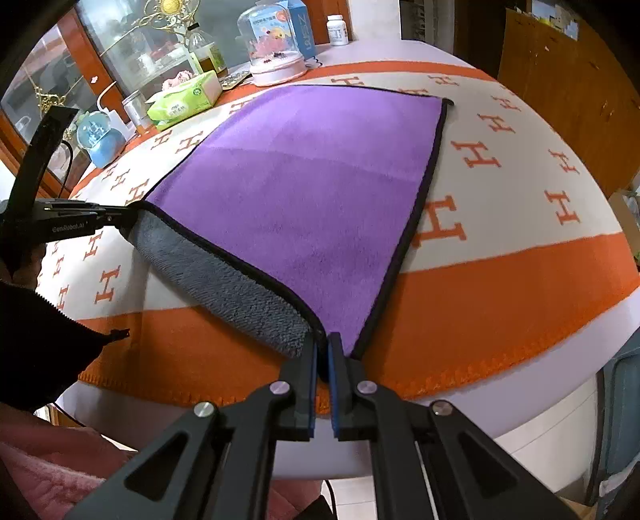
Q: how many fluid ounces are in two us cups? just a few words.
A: 16 fluid ounces
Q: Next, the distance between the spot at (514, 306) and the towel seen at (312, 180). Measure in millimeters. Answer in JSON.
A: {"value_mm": 195}
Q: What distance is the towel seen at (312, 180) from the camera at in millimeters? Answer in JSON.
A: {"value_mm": 205}
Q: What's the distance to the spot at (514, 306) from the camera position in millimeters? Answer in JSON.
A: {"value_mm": 135}
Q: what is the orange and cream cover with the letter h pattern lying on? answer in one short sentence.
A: it's lying on top of a rounded table.
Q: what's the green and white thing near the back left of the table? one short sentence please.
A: it's a soft pack of tissues or wipes.
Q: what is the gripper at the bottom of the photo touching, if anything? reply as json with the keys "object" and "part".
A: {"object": "two-sided cloth with dark trim", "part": "corner"}
